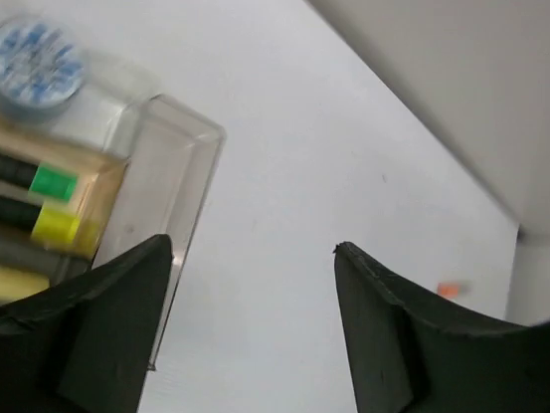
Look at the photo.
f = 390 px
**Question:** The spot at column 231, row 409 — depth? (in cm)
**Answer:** I'd say 44.1 centimeters.

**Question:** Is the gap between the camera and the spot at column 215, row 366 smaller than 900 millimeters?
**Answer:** Yep.

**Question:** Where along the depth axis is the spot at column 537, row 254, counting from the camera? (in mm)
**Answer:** Maybe 962 millimeters.

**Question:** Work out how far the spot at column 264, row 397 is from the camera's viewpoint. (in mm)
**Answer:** Roughly 470 millimeters from the viewpoint.

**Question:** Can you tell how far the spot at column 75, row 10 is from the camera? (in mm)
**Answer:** 355 millimeters.

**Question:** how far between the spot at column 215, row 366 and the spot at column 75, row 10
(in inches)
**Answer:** Just about 15.2 inches.

